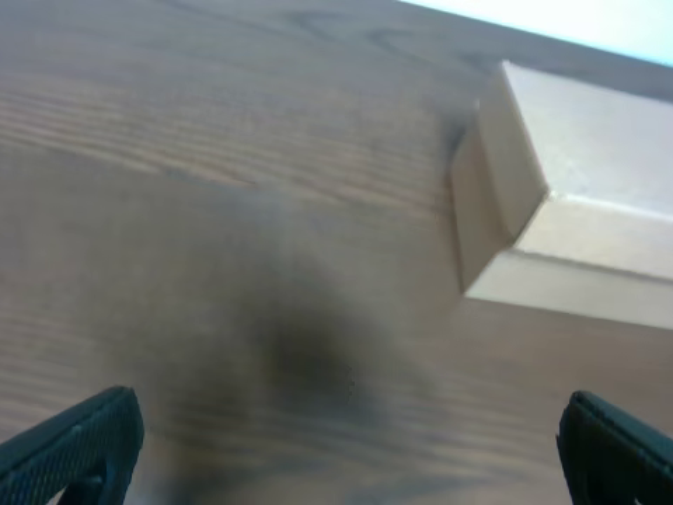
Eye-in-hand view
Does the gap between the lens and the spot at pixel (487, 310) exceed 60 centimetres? No.
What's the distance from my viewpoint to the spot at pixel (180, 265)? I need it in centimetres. 29 centimetres.
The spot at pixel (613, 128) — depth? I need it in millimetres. 278 millimetres.
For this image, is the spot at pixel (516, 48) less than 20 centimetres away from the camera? No.
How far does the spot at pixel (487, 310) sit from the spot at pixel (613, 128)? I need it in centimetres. 14 centimetres.
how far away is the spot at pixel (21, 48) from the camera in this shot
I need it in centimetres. 38 centimetres.
